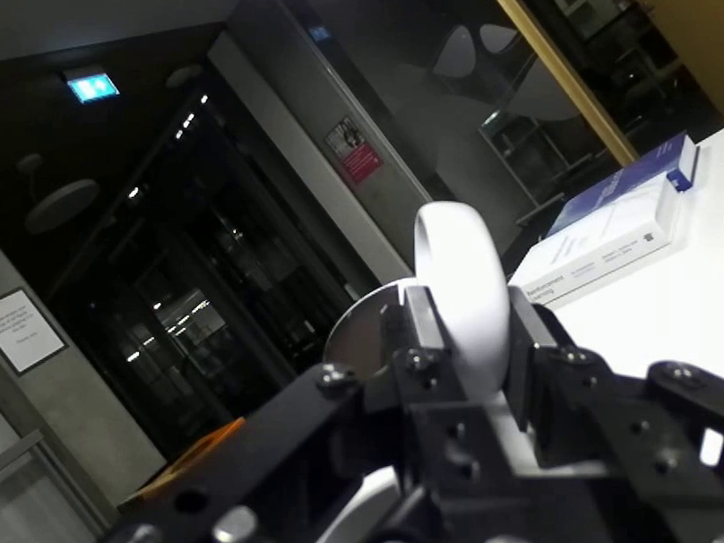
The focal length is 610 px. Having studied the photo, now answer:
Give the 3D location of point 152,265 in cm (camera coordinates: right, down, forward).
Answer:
(-216.2, -6.2, 627.8)

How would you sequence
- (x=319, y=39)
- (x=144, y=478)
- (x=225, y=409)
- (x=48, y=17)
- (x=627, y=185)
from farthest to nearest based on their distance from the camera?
(x=225, y=409) → (x=319, y=39) → (x=48, y=17) → (x=144, y=478) → (x=627, y=185)

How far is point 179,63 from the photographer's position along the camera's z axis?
14.971 ft

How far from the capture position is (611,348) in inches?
23.79

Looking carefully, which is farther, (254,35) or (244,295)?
(244,295)

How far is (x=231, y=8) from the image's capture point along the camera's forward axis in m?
4.448

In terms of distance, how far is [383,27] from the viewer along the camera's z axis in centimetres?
474.9

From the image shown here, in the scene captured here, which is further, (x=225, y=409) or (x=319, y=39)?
(x=225, y=409)

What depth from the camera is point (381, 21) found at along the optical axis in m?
4.767

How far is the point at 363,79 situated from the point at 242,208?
66.42 inches

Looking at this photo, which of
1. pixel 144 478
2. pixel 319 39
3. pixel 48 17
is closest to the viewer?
pixel 144 478

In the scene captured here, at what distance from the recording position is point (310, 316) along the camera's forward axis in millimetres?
5769

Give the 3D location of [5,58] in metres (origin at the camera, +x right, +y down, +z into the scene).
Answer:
(-1.856, -1.110, 3.124)

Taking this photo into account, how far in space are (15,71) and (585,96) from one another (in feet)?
10.629

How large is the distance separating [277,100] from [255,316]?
2.308 metres

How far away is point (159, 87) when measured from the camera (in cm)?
465.7

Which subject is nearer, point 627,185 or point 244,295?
point 627,185

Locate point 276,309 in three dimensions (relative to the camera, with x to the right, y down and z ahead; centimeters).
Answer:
(-83.2, 36.8, 594.4)

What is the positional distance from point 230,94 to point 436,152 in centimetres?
174.9

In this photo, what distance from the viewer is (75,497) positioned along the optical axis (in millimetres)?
2354

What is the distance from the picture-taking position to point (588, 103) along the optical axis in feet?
12.032

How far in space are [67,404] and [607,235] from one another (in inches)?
87.55

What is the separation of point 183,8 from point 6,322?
2.500 metres
